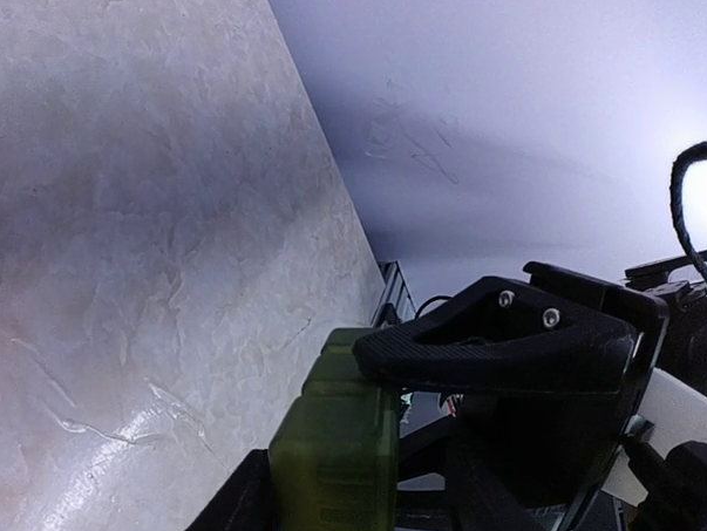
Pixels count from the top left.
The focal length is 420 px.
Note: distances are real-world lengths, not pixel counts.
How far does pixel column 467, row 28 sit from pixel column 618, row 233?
423 mm
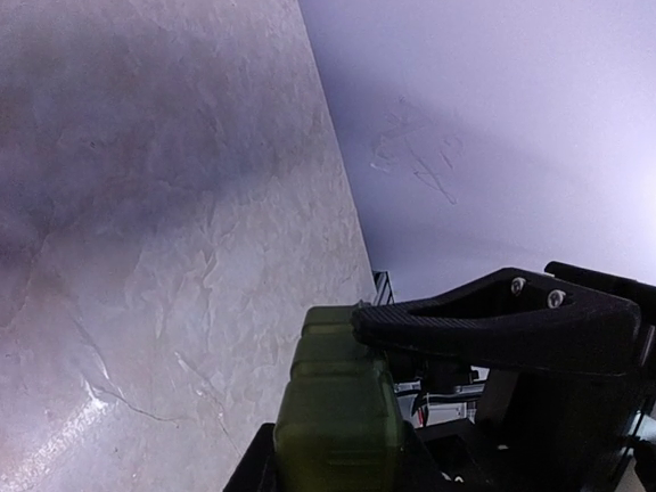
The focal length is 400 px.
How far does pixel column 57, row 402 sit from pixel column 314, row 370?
133 mm
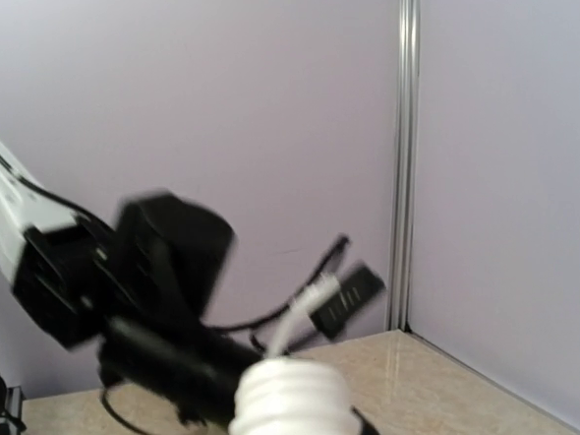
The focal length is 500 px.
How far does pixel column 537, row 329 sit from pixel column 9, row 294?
821 mm
